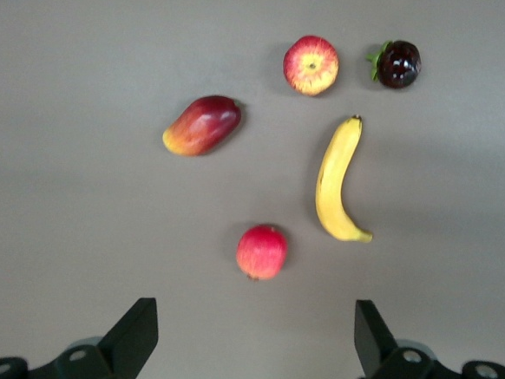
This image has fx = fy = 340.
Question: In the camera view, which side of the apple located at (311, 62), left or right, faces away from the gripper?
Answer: right

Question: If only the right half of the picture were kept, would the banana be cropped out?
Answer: no

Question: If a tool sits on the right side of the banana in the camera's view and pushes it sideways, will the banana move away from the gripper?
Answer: no

